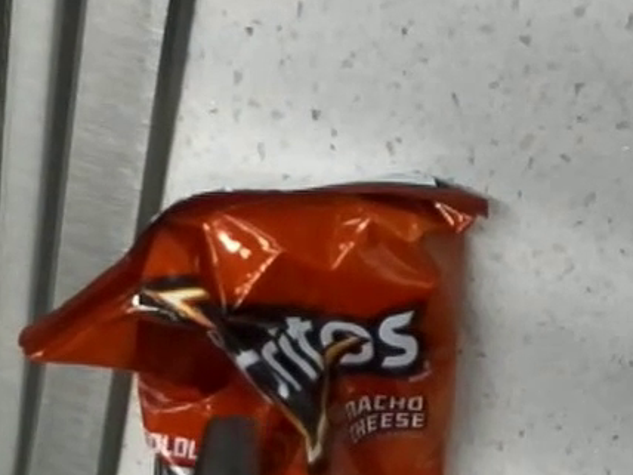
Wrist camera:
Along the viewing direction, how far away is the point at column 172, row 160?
0.309 m or so.
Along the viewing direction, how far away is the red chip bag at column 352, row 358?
0.283 m or so.
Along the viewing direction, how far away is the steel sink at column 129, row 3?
0.287 m or so.
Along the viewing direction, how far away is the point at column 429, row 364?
0.285 m or so.
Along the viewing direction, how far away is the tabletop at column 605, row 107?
0.272 m or so.
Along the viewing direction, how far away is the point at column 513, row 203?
0.288 m or so.
